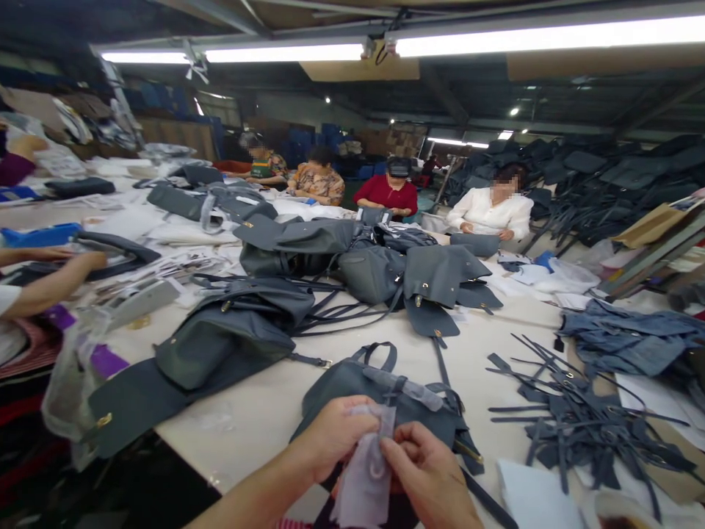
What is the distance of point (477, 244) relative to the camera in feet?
3.979

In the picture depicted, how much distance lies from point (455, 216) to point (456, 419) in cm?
157.3

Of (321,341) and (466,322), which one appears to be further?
(466,322)

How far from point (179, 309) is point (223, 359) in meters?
0.360

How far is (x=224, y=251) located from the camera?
1063 mm

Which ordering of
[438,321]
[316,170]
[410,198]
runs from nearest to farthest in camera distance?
[438,321] < [316,170] < [410,198]

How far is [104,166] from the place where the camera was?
199.9 centimetres

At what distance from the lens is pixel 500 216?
1.524 metres

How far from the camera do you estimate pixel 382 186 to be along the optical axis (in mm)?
1857

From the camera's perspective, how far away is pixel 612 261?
105.9cm

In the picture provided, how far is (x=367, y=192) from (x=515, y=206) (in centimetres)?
106.8

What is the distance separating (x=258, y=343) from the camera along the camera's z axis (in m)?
0.554

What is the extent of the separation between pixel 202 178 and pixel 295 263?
125.7 cm

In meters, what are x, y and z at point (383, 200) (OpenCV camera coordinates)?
(0.258, -0.699, 1.882)

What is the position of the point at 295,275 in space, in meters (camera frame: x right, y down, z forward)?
(-0.229, 0.058, 0.959)

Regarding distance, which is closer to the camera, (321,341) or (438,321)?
(321,341)

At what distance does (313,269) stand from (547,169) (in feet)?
7.253

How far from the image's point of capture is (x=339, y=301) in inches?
33.36

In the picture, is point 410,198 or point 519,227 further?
point 410,198

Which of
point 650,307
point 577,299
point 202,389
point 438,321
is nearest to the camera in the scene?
point 202,389

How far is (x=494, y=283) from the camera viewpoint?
104.2 cm

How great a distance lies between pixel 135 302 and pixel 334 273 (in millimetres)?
620

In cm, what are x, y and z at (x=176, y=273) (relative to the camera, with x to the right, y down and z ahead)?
(-64.6, 4.1, 88.8)
